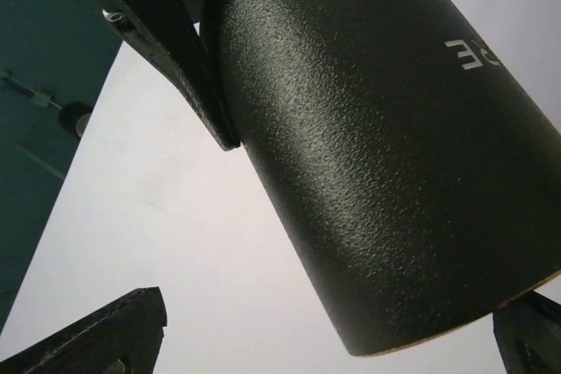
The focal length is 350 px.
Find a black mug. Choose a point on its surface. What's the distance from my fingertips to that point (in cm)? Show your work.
Where the fingertips would meet: at (326, 305), depth ≈ 9.5 cm
Black mug: at (441, 203), depth ≈ 7.9 cm
Ahead = object depth − fingertip depth = 7.9 − 9.5 = -1.6 cm
Right of the fingertips ≈ 2.6 cm
Down from the fingertips ≈ -2.9 cm
Total distance = √(ahead² + right² + down²) = √((-1.6)² + 2.6² + (-2.9)²) = 4.2 cm
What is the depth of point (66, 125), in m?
1.882
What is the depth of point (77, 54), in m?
2.541
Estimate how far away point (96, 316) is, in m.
0.074
